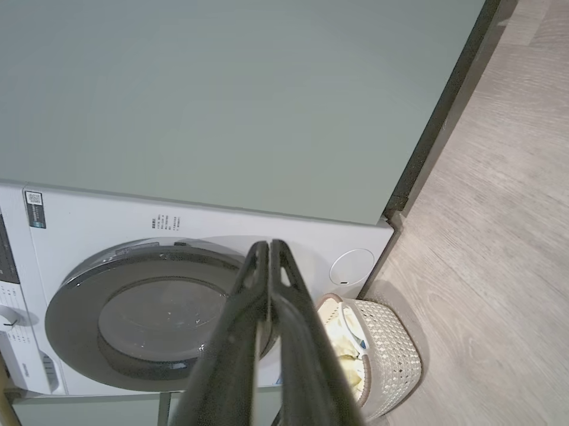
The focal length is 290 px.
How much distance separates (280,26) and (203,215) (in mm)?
318

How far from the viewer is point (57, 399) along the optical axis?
0.69 meters

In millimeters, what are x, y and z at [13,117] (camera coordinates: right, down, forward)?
(-364, -129, 357)

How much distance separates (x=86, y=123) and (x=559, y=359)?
707 millimetres

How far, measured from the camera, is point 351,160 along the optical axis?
52.6 cm

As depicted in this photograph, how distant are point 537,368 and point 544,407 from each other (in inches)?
1.91

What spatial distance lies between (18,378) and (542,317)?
1.05m

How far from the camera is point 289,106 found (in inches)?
17.68

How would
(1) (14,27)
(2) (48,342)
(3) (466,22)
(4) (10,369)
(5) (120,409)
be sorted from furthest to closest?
(5) (120,409), (4) (10,369), (2) (48,342), (3) (466,22), (1) (14,27)

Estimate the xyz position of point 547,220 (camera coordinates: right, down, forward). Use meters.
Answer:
(0.367, 0.011, 0.405)

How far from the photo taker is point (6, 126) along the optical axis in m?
0.36

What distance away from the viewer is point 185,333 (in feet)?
2.30

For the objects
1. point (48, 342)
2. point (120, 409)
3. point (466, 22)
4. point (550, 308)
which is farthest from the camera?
point (120, 409)

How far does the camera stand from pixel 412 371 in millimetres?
542

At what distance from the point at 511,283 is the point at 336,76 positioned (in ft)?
1.34

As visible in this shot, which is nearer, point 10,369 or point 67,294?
point 67,294

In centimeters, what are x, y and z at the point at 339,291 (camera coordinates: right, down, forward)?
(13.2, 19.4, 70.9)

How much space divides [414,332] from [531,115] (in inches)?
17.23

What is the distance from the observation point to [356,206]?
0.58 m

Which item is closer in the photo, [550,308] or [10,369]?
[550,308]

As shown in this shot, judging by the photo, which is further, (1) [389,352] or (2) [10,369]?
(2) [10,369]

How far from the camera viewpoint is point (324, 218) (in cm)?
57.7

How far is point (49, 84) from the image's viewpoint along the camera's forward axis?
0.35 metres
